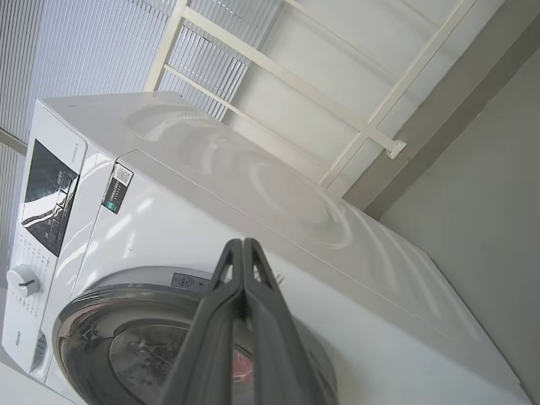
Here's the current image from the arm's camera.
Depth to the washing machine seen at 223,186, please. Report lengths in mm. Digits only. 409
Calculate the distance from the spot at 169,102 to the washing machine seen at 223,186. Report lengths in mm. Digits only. 321
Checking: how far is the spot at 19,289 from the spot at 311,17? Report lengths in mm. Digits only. 1258
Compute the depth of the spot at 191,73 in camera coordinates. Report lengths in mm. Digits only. 1212
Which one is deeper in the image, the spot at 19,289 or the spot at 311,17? spot at 311,17
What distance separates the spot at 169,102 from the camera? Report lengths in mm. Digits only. 610
